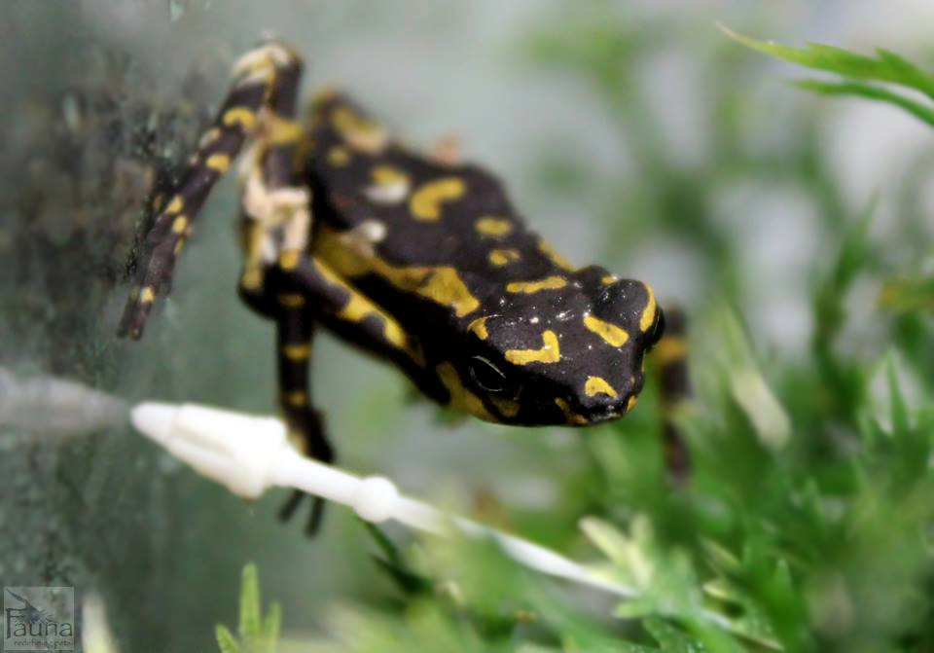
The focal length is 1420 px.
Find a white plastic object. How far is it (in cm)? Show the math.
Pixel: (281, 465)
Edge pixels: (135, 412), (729, 626)
Size in pixels = √((729 - 135)² + (626 - 412)²) = 631 px
Actual size ≈ 3.1 cm
Distance = focal length × actual size / size in pixels = 1420 × 3.1 / 631 = 7.0 cm
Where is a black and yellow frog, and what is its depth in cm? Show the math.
Pixel: (402, 265)
Edge pixels: (196, 156), (639, 389)
Size in pixels = √((639 - 196)² + (389 - 156)²) = 501 px
Actual size ≈ 2.9 cm
Distance = focal length × actual size / size in pixels = 1420 × 2.9 / 501 = 8.2 cm
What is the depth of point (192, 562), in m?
0.08
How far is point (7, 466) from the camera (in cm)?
6.3
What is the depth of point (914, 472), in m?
0.07
